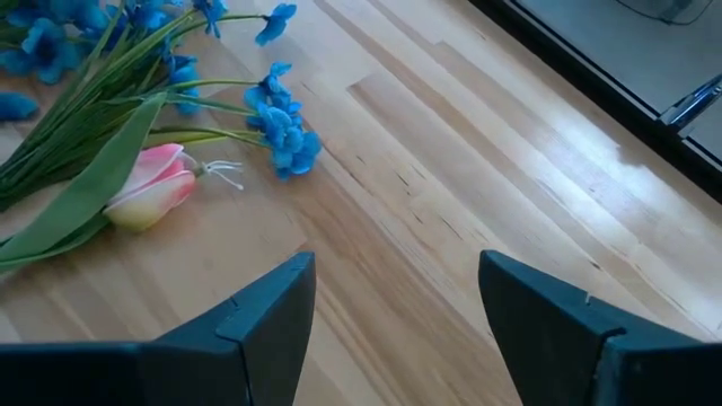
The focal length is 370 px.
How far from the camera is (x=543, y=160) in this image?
281 mm

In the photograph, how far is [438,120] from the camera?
10.88 inches

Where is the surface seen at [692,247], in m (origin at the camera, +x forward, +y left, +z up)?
(0.274, -0.242, -0.032)

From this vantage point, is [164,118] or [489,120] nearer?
[164,118]

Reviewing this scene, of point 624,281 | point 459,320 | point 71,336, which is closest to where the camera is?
point 71,336

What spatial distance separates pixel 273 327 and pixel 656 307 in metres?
0.27

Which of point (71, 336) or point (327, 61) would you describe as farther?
point (327, 61)

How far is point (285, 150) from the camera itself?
0.21 meters

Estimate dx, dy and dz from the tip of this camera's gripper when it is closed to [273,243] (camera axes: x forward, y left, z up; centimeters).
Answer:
(9.6, 6.5, -0.3)

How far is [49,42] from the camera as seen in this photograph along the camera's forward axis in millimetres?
220

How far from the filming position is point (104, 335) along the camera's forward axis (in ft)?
0.55

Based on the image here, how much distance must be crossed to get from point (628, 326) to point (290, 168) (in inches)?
7.20

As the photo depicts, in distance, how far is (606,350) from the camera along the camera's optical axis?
0.06 metres

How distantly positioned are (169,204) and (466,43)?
0.905ft

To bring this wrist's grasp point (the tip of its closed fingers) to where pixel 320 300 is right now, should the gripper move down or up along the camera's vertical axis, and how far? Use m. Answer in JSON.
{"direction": "down", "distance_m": 0.033}

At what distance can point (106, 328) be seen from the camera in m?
0.17

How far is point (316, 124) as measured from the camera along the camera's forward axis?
0.820ft

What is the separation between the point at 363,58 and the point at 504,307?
0.25 m

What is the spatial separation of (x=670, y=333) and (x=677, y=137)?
0.33 metres

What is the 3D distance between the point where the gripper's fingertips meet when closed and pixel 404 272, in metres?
0.11

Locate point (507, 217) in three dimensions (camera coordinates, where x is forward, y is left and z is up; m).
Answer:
(0.249, -0.093, -0.008)

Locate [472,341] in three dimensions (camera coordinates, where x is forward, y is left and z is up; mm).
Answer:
(204, -57, -76)

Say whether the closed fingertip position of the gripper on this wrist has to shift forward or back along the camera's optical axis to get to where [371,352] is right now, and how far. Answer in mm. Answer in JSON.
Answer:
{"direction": "forward", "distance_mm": 81}

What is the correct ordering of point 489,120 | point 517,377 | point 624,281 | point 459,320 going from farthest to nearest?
point 489,120
point 624,281
point 459,320
point 517,377

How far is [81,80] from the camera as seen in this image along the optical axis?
0.669 ft

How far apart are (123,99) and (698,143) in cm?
42.1
